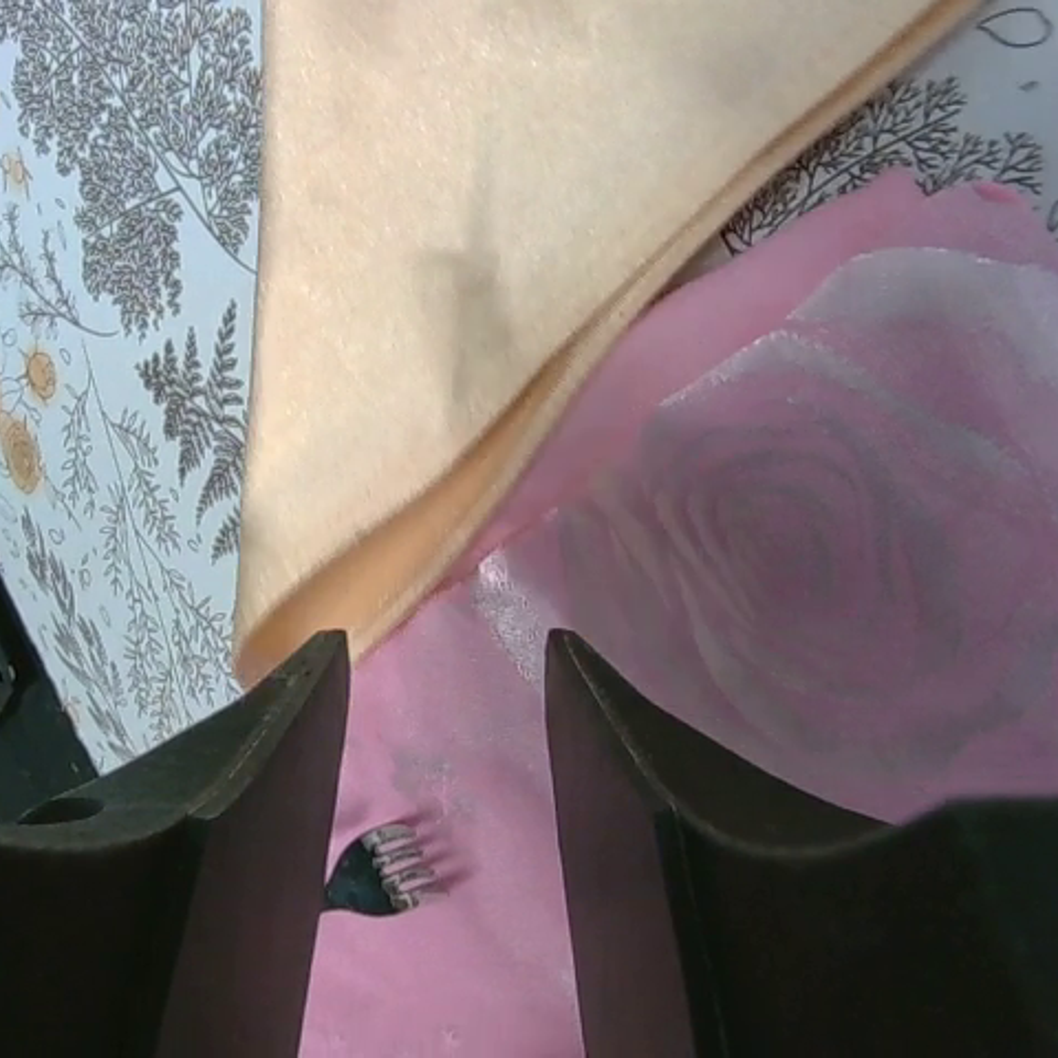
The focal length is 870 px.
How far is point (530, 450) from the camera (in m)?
0.164
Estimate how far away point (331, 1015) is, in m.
0.255
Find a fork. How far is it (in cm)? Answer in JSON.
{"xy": [380, 876], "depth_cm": 23.2}
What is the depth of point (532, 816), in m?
0.189
